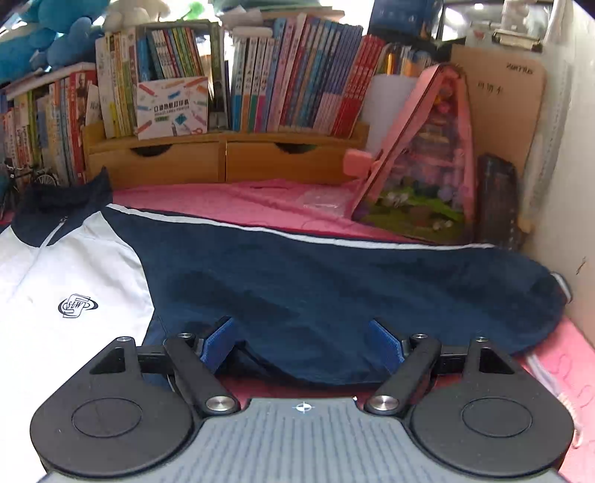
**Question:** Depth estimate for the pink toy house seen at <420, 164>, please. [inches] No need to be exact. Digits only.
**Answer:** 13

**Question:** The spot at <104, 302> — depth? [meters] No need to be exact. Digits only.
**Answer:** 0.18

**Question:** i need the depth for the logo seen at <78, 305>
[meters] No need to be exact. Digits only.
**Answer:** 0.17

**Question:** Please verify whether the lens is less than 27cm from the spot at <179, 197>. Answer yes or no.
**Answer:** no

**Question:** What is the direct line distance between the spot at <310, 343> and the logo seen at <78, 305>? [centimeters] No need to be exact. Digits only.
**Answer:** 19

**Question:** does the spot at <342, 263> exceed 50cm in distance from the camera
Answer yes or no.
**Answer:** no

